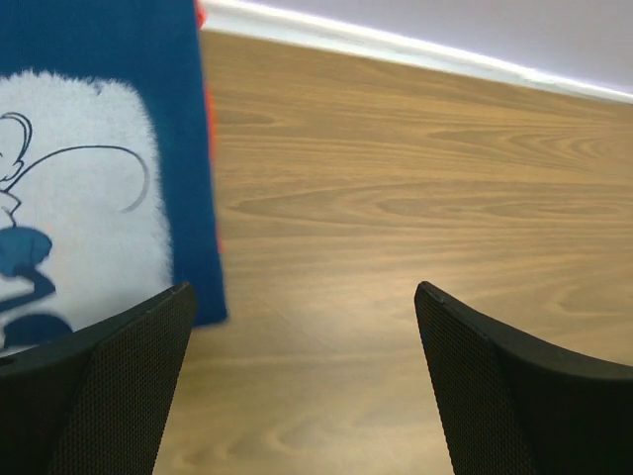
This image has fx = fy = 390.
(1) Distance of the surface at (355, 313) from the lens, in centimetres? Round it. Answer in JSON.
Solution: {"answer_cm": 31}
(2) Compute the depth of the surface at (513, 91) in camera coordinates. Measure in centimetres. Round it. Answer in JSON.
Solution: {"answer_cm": 41}
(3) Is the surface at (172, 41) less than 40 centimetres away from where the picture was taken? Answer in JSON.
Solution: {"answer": true}
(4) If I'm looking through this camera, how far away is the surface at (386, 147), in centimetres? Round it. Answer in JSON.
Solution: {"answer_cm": 34}
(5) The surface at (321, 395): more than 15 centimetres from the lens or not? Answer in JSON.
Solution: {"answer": true}
